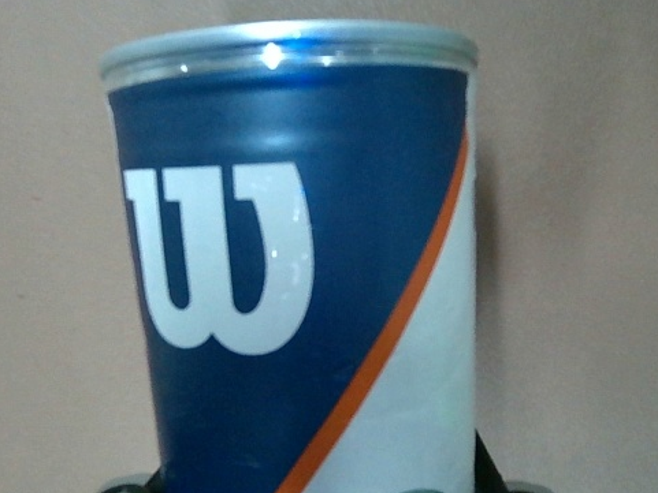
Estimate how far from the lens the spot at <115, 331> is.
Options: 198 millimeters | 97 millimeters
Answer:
198 millimeters
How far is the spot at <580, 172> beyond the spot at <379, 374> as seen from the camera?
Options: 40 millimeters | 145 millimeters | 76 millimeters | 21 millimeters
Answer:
76 millimeters
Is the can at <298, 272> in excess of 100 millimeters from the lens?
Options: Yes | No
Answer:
No
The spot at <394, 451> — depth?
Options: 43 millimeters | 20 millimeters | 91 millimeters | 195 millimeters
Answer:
91 millimeters
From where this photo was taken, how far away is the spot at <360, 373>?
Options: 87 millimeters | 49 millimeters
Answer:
87 millimeters
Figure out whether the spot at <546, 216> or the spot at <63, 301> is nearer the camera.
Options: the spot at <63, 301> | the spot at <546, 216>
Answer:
the spot at <546, 216>
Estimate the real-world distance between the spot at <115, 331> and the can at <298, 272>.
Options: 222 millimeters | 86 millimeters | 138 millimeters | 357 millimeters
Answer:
138 millimeters
